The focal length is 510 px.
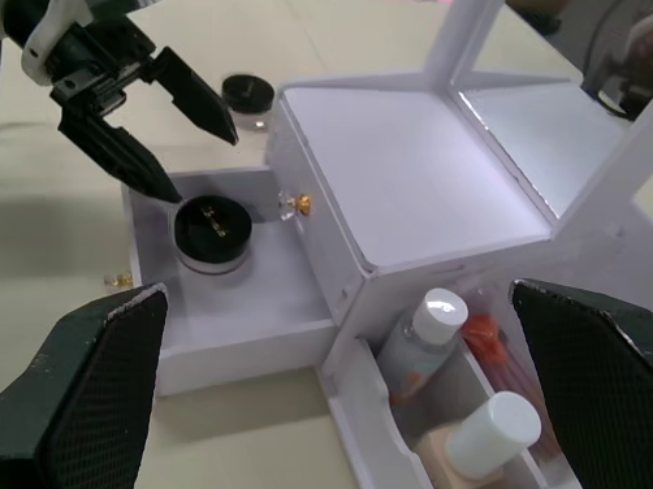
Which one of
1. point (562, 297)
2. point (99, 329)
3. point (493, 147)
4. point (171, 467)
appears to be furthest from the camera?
point (493, 147)

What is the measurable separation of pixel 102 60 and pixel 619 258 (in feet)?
1.102

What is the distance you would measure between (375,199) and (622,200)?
0.421 feet

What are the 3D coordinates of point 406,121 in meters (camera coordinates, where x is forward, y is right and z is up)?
(0.355, 0.054, 0.084)

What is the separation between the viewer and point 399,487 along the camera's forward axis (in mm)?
265

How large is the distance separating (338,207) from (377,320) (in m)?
0.068

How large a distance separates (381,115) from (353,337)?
153 mm

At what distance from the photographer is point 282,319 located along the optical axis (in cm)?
36.6

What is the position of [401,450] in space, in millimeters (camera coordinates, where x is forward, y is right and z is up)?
(262, 38, -105)

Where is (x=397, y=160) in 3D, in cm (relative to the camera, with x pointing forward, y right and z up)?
(32.2, 4.4, 5.2)

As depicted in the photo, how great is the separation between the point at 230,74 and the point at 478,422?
0.459 meters

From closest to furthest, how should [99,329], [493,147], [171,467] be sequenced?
[99,329] → [171,467] → [493,147]

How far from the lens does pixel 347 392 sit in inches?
12.36

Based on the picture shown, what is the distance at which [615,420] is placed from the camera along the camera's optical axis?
0.074m

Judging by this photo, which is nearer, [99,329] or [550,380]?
[99,329]

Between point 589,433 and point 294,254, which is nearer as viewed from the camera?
point 589,433

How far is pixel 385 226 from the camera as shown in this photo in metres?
0.278

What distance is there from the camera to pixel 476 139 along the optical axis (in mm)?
356

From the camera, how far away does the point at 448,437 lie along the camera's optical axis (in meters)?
0.254

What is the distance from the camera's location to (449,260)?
0.270m

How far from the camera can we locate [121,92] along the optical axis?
30.1 cm

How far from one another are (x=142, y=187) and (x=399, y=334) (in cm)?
17.3

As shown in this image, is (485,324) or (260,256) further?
(260,256)
